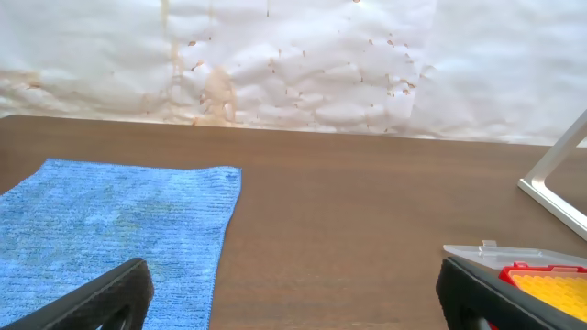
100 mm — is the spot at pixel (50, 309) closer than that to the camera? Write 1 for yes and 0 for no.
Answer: 1
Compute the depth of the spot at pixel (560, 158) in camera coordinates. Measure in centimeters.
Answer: 43.3 cm
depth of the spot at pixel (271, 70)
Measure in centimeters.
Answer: 57.0 cm
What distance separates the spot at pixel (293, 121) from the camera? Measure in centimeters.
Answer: 61.7 cm
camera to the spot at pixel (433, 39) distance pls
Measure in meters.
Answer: 0.550 m
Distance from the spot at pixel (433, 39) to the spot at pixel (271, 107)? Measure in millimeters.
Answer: 331 mm
